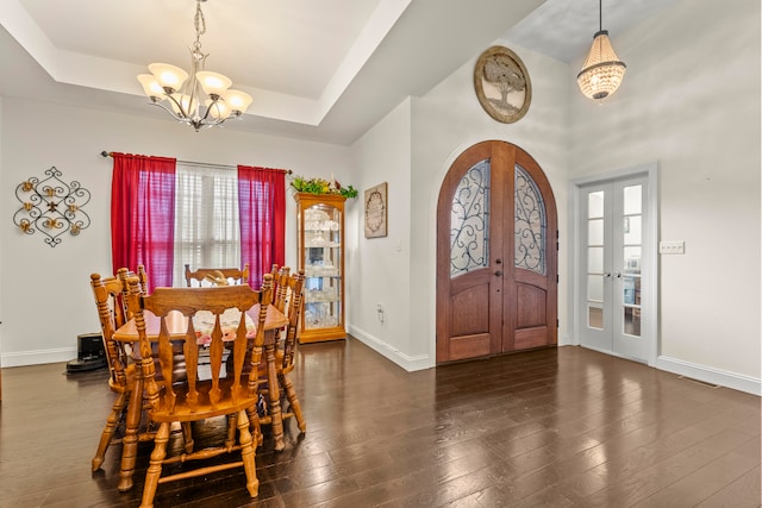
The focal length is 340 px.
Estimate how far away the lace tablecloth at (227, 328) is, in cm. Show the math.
Endpoints: (193, 327), (257, 322)
Actual span ~ 36.0 cm
Span in the image = sqrt((257 - 193)**2 + (327 - 322)**2) = 64 px
Depth = focal length * actual span / span in the image = 340 * 36.0 / 64 = 191.2 cm
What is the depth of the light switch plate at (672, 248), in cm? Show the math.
Endpoints: (658, 248), (685, 247)
Actual span ~ 25.6 cm
Span in the image = sqrt((685 - 658)**2 + (248 - 247)**2) = 27 px
Depth = focal length * actual span / span in the image = 340 * 25.6 / 27 = 322.4 cm
